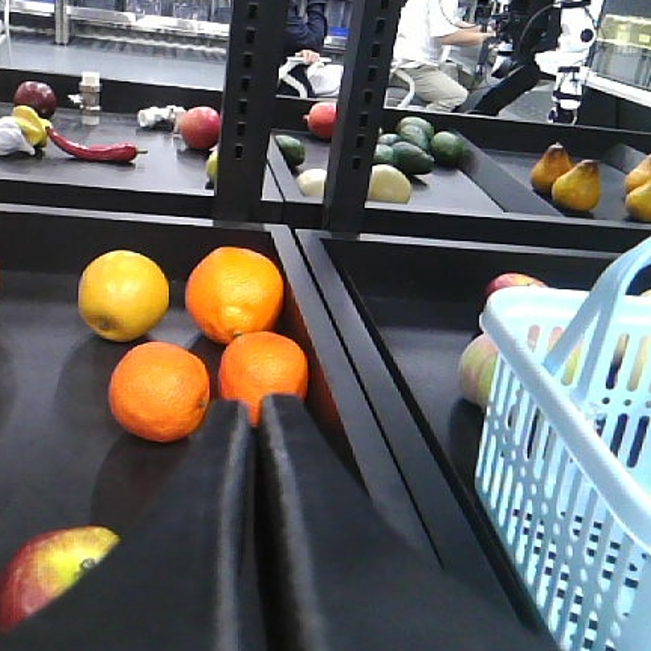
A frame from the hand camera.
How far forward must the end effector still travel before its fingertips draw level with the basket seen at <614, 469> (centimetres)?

17.7 centimetres

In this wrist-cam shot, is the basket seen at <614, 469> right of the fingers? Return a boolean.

True

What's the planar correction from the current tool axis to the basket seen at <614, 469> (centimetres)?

Right 16.6 centimetres and down 14.1 centimetres

